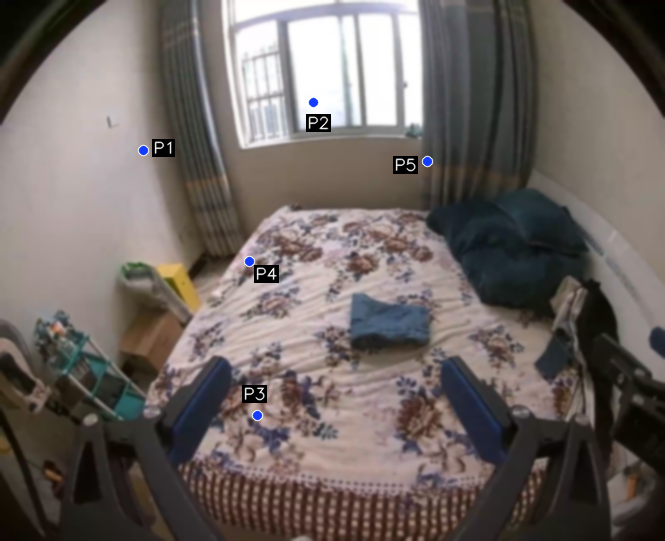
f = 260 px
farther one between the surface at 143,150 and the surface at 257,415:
the surface at 143,150
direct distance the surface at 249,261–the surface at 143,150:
1.26 m
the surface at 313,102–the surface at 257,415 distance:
1.96 m
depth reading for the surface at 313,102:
1.54 m
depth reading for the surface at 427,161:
1.50 m
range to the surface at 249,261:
1.33 m
